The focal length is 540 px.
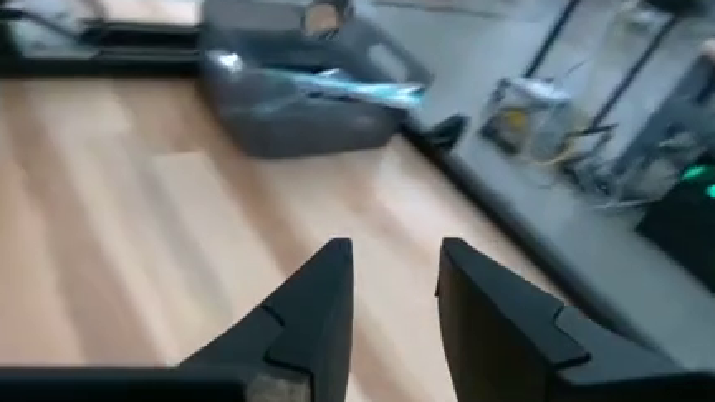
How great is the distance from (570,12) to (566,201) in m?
1.23

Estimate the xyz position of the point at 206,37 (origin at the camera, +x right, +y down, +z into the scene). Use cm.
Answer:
(-13.0, -14.0, 44.8)

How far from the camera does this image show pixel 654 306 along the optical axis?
2.11m

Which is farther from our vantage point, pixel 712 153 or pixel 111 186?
pixel 712 153

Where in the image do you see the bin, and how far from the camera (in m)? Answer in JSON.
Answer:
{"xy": [305, 101], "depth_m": 0.442}

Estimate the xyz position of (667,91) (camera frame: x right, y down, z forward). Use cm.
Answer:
(156.7, -55.3, 268.8)

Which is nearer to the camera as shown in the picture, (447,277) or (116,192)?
(447,277)

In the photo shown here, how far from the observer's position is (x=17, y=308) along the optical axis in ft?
0.90

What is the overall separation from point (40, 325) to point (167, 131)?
0.20 m

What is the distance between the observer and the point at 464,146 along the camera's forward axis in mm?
2578

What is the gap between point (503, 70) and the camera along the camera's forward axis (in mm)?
3655

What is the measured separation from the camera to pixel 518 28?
453.7 centimetres

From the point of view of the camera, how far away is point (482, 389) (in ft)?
0.27

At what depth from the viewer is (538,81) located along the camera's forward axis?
3.23 metres

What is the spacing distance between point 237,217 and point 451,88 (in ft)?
9.40

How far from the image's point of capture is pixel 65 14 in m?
0.46

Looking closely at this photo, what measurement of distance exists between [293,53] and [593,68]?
3109 mm

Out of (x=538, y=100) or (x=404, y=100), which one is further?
(x=538, y=100)
